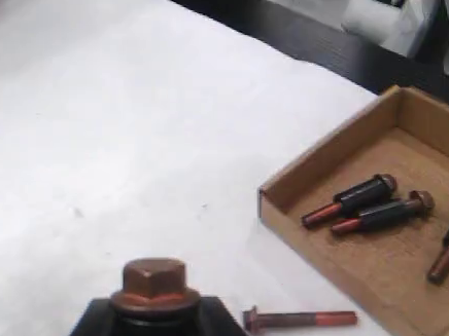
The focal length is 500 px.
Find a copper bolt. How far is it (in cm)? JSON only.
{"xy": [255, 321], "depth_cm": 33.8}
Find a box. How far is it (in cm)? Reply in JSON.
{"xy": [409, 136], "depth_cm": 42.3}
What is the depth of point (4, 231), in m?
0.428
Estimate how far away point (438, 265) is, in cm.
34.6
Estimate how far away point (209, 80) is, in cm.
50.0
